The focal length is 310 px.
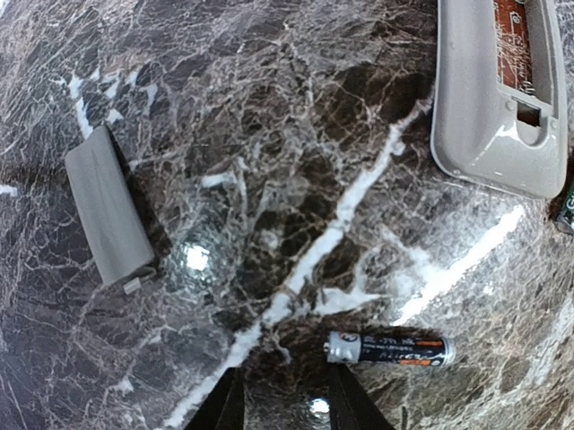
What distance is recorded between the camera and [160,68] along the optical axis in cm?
9.7

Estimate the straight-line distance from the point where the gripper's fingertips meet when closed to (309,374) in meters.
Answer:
0.009

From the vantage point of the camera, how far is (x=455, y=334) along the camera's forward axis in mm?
90

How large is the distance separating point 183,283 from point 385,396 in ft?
0.270

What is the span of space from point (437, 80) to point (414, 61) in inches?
0.51

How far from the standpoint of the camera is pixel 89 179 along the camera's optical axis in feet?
0.315

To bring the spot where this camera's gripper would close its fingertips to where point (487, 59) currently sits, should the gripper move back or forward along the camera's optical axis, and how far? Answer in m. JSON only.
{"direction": "back", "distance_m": 0.028}

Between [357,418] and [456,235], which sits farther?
[456,235]

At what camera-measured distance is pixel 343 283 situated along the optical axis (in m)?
0.093

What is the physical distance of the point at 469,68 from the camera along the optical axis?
0.067 m

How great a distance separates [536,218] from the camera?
0.275 ft

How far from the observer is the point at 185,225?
98 millimetres

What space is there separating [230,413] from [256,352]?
1.16 inches

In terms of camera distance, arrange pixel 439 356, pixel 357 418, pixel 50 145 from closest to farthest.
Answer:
pixel 357 418
pixel 439 356
pixel 50 145

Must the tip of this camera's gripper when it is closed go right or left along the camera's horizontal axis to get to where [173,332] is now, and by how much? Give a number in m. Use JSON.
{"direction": "left", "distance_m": 0.040}

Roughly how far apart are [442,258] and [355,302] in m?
0.032

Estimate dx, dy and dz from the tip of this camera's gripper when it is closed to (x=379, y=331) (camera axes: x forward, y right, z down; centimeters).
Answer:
(0.0, 3.0, -1.6)

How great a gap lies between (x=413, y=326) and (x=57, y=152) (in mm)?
151

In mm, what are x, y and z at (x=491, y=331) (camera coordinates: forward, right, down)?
(88, 77, 42)

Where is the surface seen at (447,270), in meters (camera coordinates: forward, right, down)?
(0.089, 0.055, 0.017)

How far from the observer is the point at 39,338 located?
11.1 cm

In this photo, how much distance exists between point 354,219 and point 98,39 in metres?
0.125

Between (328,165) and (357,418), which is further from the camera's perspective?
(328,165)

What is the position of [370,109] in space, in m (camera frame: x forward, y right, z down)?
(0.090, 0.029, -0.033)

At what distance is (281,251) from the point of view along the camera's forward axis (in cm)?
9.5

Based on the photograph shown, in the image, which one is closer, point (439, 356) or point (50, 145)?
point (439, 356)

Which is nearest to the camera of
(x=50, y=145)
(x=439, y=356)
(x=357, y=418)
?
(x=357, y=418)
